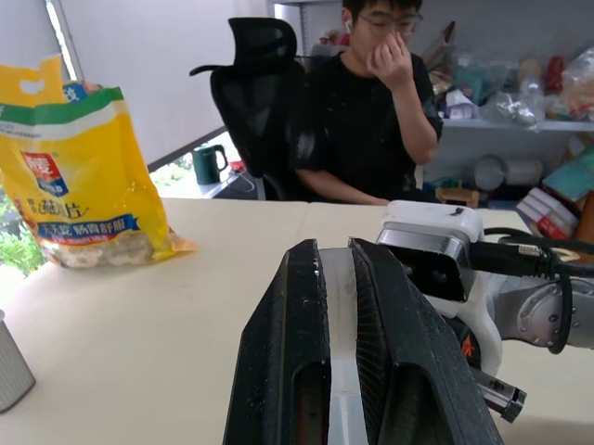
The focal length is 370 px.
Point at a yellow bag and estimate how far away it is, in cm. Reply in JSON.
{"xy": [75, 178], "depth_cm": 45.0}
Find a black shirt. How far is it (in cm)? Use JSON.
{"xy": [345, 130], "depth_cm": 97.8}
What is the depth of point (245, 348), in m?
0.065
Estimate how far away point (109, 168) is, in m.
0.468
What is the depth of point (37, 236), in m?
0.510
